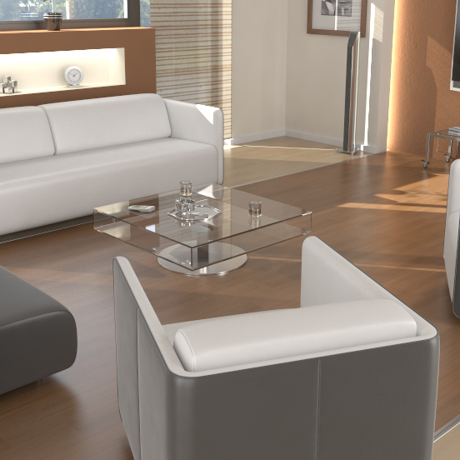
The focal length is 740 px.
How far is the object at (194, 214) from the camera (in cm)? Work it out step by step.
Opposite edges: (168, 213), (220, 212)
Actual span ≈ 29.5 cm
Span in pixels = √((220 - 168)² + (213 - 212)²) = 52 px
Depth = focal length · actual span / span in pixels = 740 · 29.5 / 52 = 419.8 cm
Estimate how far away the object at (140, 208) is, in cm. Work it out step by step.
Opposite edges: (128, 208), (155, 209)
Actual span ≈ 15.5 cm
Span in pixels = √((155 - 128)² + (209 - 208)²) = 27 px
Depth = focal length · actual span / span in pixels = 740 · 15.5 / 27 = 424.8 cm
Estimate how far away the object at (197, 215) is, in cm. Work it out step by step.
Opposite edges: (182, 216), (209, 214)
Actual span ≈ 15.2 cm
Span in pixels = √((209 - 182)² + (216 - 214)²) = 27 px
Depth = focal length · actual span / span in pixels = 740 · 15.2 / 27 = 416.6 cm
